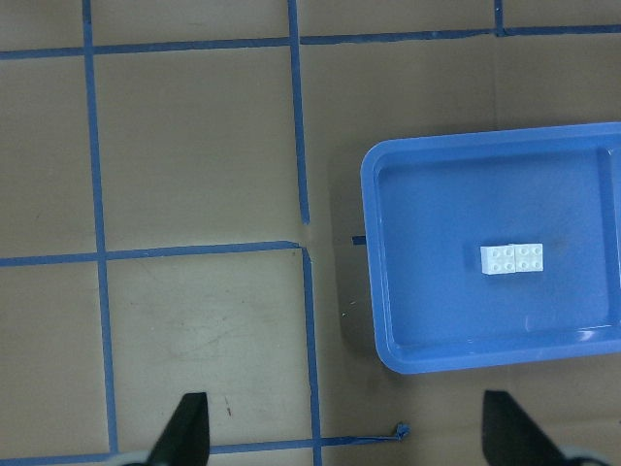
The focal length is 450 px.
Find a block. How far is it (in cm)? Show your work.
Position in the image: (497, 257)
Endpoints: (481, 261), (514, 258)
Apparent span = sqrt((514 - 481)**2 + (261 - 258)**2) = 33 px
Real span ~ 3.7 cm
Depth = focal length * real span / apparent span = 450 * 3.7 / 33 = 50.5 cm
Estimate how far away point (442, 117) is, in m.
0.534
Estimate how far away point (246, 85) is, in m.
0.527
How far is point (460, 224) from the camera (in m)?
0.535
